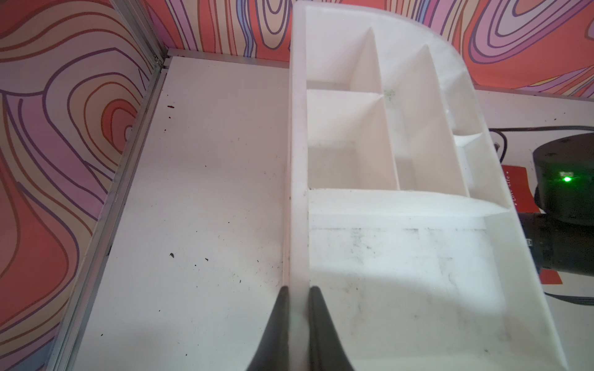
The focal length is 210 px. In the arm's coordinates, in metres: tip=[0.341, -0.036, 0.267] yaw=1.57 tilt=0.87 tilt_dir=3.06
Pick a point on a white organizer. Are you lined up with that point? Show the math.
White organizer: pixel (405, 236)
Going straight down, the gripper lands at: (298, 299)
Gap right in the picture ≈ 0.087 m
Gap up in the picture ≈ 0.036 m
Picture right, in the arm's axes = (cos(yaw), sin(yaw)) = (cos(1.57), sin(1.57)) = (0.001, 1.000)
Picture up, in the arm's axes = (-sin(yaw), cos(yaw)) = (-1.000, 0.001)
Move = gap right * picture right + gap up * picture up = 0.087 * (0.001, 1.000) + 0.036 * (-1.000, 0.001) = (-0.036, 0.087) m
Target = tip + move = (0.341, -0.036) + (-0.036, 0.087) = (0.305, 0.051) m
Distance to move = sqrt((-0.036)^2 + 0.087^2) = 0.094 m
Lined up (within 0.02 m)? 0.094 >= 0.02, so no
